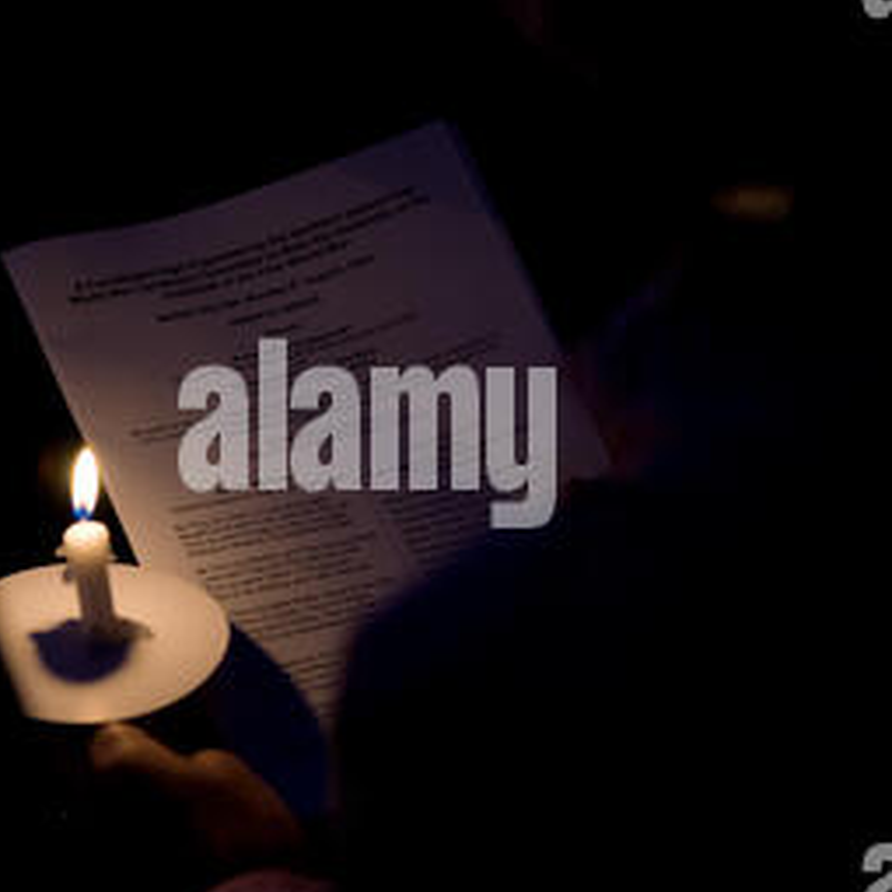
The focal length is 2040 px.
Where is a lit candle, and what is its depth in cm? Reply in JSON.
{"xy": [89, 554], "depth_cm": 80.3}
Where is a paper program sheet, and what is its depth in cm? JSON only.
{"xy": [334, 306], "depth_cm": 95.0}
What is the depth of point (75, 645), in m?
0.821
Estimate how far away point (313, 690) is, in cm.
87.6
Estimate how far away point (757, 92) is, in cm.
81.5
